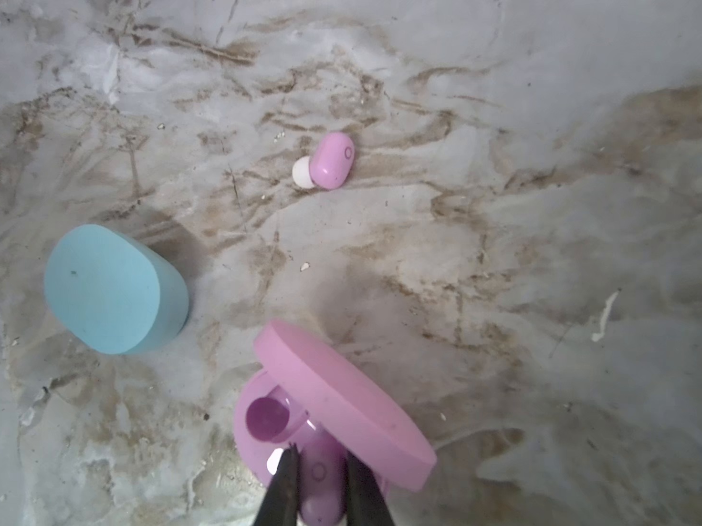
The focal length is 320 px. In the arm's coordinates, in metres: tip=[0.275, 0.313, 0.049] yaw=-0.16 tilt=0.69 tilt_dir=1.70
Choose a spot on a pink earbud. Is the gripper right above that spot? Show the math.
Pink earbud: at (321, 488)
Going straight down, the gripper lands at: (319, 466)
Offset right in the image ≈ 0.003 m
Offset up in the image ≈ -0.001 m
Image right, in the arm's axes = (cos(yaw), sin(yaw)) = (cos(-0.16), sin(-0.16)) = (0.987, -0.159)
Image up, in the arm's axes = (-sin(yaw), cos(yaw)) = (0.159, 0.987)
Move = offset right · image right + offset up · image up = 0.003 · (0.987, -0.159) + (-0.001) · (0.159, 0.987) = (0.003, -0.001) m
New position = tip + move = (0.275, 0.313) + (0.003, -0.001) = (0.278, 0.312) m
Distance to move = √(0.003² + (-0.001)²) = 0.003 m
Lined up (within 0.02 m)? 0.003 < 0.02, so yes
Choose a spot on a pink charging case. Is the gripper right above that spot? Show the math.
Pink charging case: at (343, 396)
Going straight down, the gripper lands at: (319, 466)
Offset right in the image ≈ 0.011 m
Offset up in the image ≈ 0.022 m
Image right, in the arm's axes = (cos(yaw), sin(yaw)) = (cos(-0.16), sin(-0.16)) = (0.987, -0.159)
Image up, in the arm's axes = (-sin(yaw), cos(yaw)) = (0.159, 0.987)
Move = offset right · image right + offset up · image up = 0.011 · (0.987, -0.159) + 0.022 · (0.159, 0.987) = (0.014, 0.020) m
New position = tip + move = (0.275, 0.313) + (0.014, 0.020) = (0.289, 0.333) m
Distance to move = √(0.014² + 0.020²) = 0.024 m
Lined up (within 0.02 m)? 0.024 ≥ 0.02, so no
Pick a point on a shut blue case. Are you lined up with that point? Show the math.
Shut blue case: at (114, 290)
Going straight down, the gripper lands at: (319, 466)
Offset right in the image ≈ -0.083 m
Offset up in the image ≈ 0.054 m
Image right, in the arm's axes = (cos(yaw), sin(yaw)) = (cos(-0.16), sin(-0.16)) = (0.987, -0.159)
Image up, in the arm's axes = (-sin(yaw), cos(yaw)) = (0.159, 0.987)
Move = offset right · image right + offset up · image up = -0.083 · (0.987, -0.159) + 0.054 · (0.159, 0.987) = (-0.073, 0.066) m
New position = tip + move = (0.275, 0.313) + (-0.073, 0.066) = (0.202, 0.379) m
Distance to move = √((-0.073)² + 0.066²) = 0.098 m
Lined up (within 0.02 m)? 0.098 ≥ 0.02, so no
